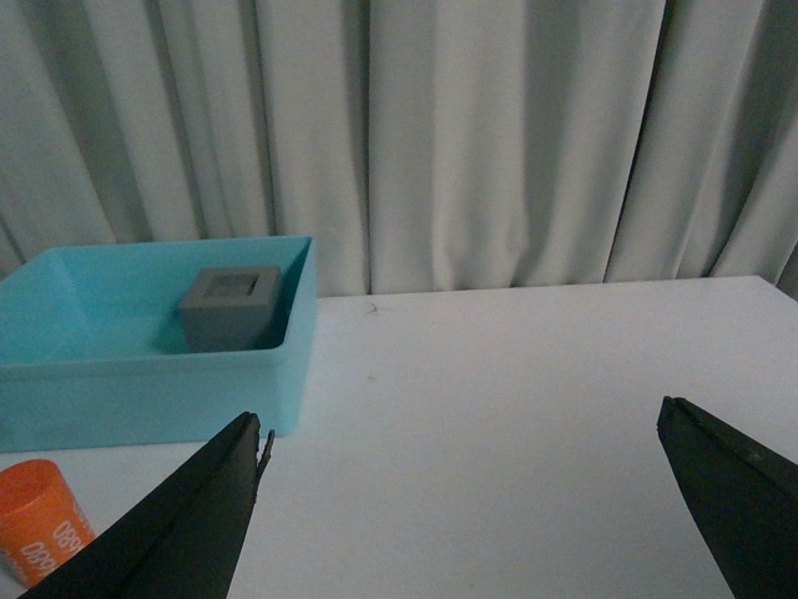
Find the left/right offset of the orange cylinder at <45, 529> relative to the tips of the gripper. Left 23.6 cm
How far ahead, along the approach direction, is the orange cylinder at <45, 529> from the gripper fingers? 12.5 cm
In the wrist camera, up or down from the end effector centerline, how far is the orange cylinder at <45, 529>? Down 21.3 cm
